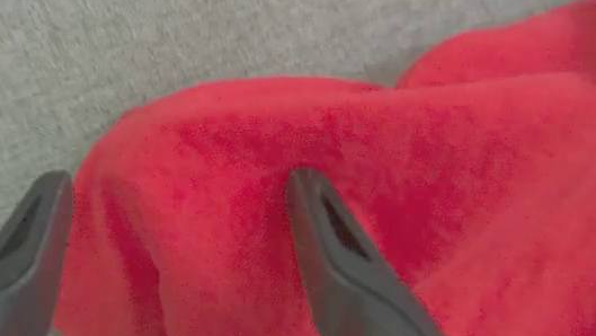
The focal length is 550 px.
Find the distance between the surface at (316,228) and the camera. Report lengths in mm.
95 mm
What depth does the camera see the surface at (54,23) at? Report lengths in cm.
11.3 cm
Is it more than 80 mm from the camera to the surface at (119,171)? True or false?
True
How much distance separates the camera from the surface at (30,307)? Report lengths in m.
0.077 m
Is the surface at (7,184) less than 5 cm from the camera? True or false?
False
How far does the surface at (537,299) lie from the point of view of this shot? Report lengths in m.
0.140 m
